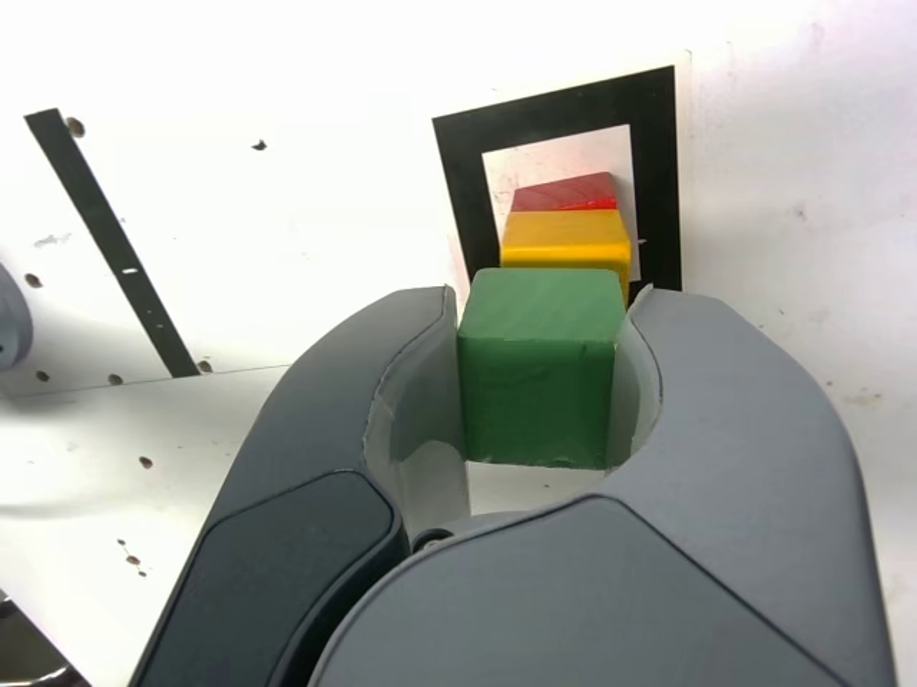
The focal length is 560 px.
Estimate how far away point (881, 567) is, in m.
0.325
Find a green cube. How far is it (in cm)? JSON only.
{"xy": [517, 382], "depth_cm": 12.1}
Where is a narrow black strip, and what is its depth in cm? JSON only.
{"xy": [49, 129], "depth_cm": 26.3}
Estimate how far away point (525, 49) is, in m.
0.218
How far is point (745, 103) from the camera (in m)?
0.217
